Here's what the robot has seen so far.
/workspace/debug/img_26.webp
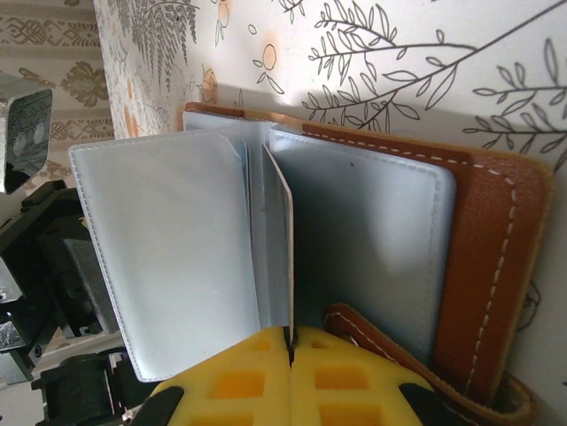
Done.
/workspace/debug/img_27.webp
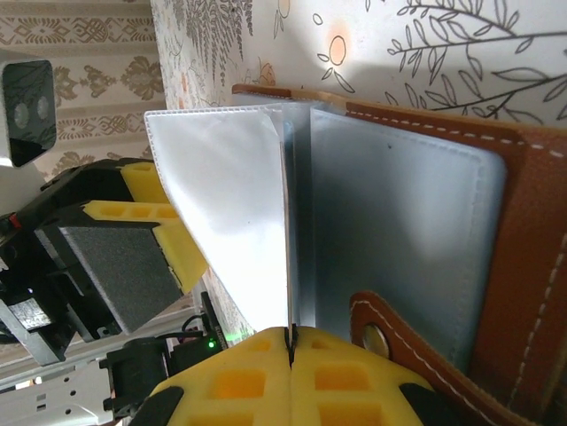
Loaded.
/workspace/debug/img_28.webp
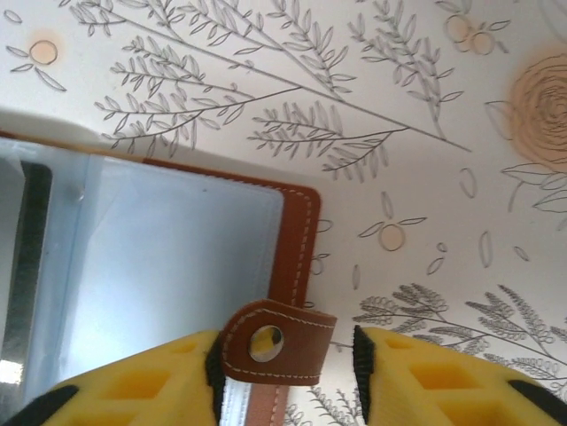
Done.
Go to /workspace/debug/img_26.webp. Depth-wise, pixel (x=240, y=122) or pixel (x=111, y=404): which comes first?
Pixel (x=240, y=122)
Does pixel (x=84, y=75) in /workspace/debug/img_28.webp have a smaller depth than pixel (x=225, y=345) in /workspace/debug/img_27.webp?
Yes
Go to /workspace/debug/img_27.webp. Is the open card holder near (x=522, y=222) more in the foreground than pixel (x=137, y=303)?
Yes
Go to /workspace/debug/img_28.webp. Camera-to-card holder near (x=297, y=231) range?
Approximately 11.2 cm
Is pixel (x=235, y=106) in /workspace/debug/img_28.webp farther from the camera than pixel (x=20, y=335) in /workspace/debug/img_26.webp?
No
